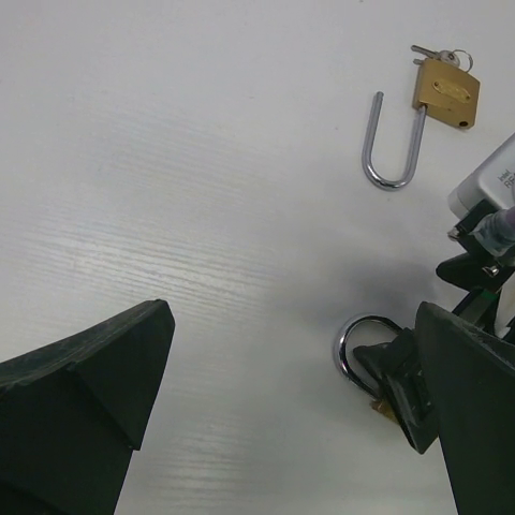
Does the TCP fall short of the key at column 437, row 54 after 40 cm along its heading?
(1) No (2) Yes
1
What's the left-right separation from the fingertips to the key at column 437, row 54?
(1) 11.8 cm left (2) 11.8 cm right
2
